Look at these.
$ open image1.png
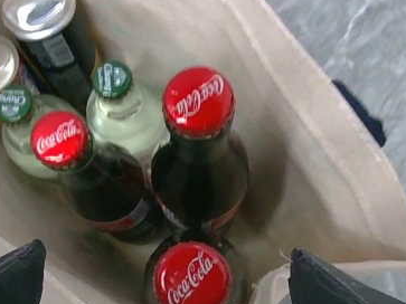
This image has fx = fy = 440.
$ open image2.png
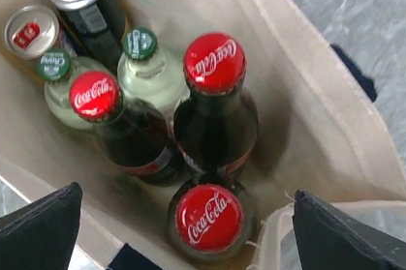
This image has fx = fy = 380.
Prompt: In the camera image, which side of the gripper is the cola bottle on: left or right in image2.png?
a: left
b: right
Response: a

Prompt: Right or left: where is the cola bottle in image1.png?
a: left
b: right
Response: a

